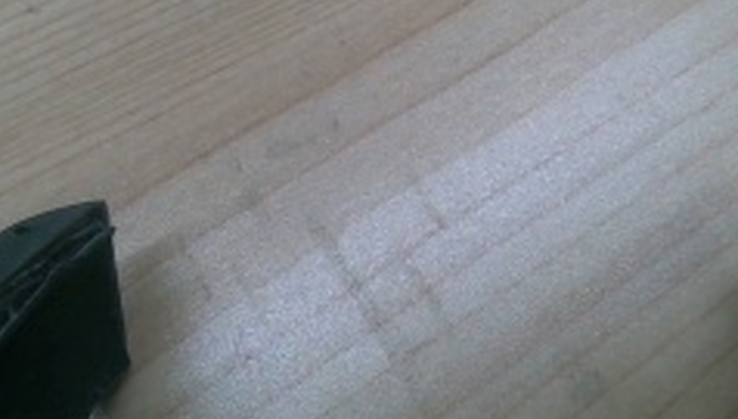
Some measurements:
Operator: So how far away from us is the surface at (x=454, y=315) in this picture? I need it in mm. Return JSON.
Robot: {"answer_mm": 100}
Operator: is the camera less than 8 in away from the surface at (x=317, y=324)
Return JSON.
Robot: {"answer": true}
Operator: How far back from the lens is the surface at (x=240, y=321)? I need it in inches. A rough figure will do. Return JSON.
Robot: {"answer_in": 4}
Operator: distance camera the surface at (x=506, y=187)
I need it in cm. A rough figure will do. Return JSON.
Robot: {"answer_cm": 11}
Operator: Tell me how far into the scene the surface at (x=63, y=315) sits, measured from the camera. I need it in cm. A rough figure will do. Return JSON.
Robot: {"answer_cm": 7}
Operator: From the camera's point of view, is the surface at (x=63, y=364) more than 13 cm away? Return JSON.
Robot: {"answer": false}
